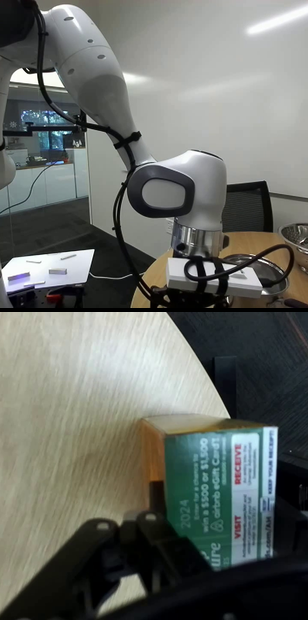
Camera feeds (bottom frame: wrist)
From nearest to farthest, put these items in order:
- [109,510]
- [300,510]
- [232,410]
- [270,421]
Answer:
[109,510], [300,510], [232,410], [270,421]

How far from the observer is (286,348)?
1.049 metres

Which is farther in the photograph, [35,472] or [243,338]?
[243,338]

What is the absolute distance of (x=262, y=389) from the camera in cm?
106.4

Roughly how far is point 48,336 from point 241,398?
923 millimetres

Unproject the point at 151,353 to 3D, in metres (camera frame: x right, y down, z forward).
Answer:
(-0.001, -0.084, 0.235)

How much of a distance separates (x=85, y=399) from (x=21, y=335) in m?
0.060

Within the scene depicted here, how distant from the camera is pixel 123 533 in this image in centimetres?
12.2

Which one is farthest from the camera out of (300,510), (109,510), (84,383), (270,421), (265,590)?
(270,421)

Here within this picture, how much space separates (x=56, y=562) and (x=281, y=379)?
3.698 feet

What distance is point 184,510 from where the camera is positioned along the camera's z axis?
0.454ft

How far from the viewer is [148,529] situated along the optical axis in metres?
0.116

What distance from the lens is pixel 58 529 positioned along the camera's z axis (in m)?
0.249

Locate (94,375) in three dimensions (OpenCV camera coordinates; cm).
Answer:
(-4.4, -6.7, 23.0)

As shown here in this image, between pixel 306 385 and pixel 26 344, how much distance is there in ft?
3.600

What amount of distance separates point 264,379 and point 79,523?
975 millimetres

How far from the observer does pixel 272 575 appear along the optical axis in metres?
0.088

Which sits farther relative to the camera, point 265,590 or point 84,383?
point 84,383

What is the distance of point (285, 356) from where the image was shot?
1055mm

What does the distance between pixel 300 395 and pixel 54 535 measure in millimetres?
1081

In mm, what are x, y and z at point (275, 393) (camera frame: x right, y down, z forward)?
(414, -247, 1079)

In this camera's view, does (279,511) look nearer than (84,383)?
Yes

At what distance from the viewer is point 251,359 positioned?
40.63 inches
